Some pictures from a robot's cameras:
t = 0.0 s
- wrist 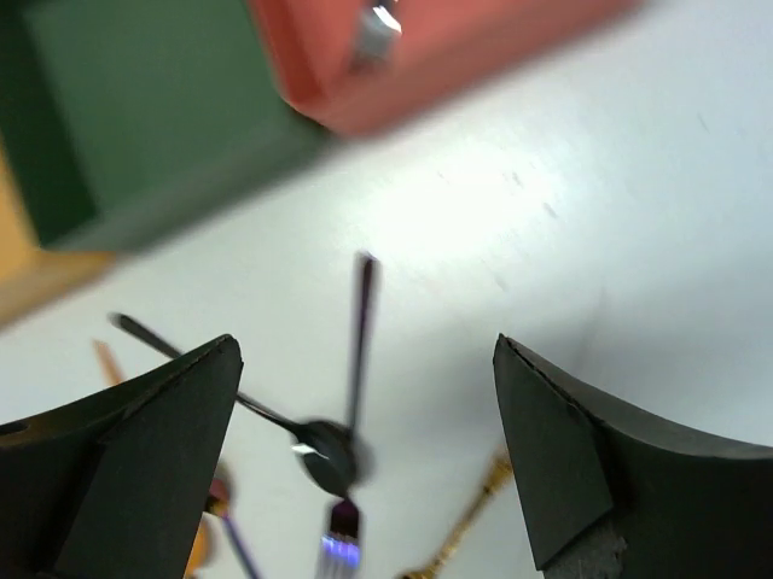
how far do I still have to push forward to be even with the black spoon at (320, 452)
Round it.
approximately 1 inch
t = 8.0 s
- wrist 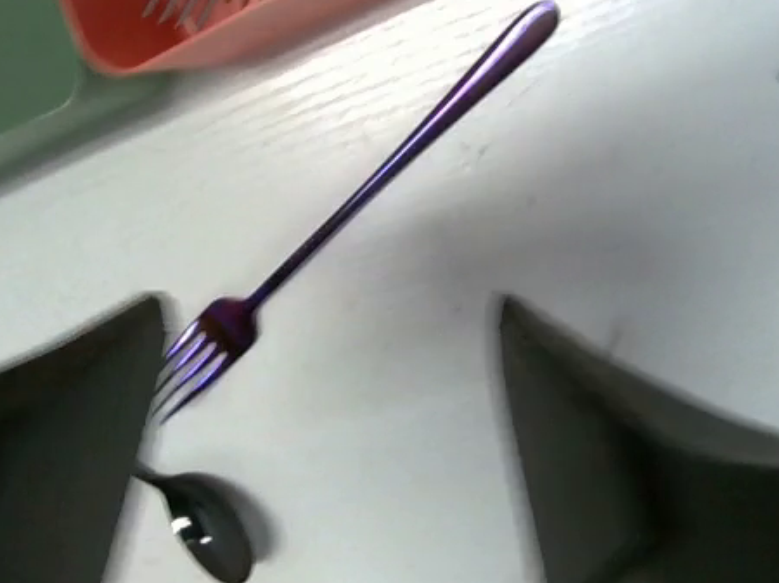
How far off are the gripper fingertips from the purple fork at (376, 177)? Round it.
approximately 4 inches
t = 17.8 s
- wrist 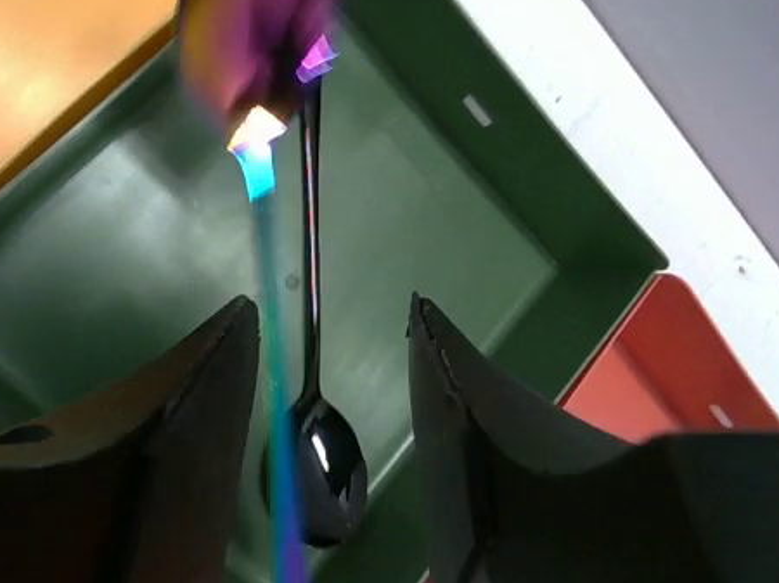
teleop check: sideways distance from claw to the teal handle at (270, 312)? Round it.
1 inch to the left
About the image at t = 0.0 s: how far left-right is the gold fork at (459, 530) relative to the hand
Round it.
2 inches to the right
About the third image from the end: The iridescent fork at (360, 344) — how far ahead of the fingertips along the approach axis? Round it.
approximately 3 inches
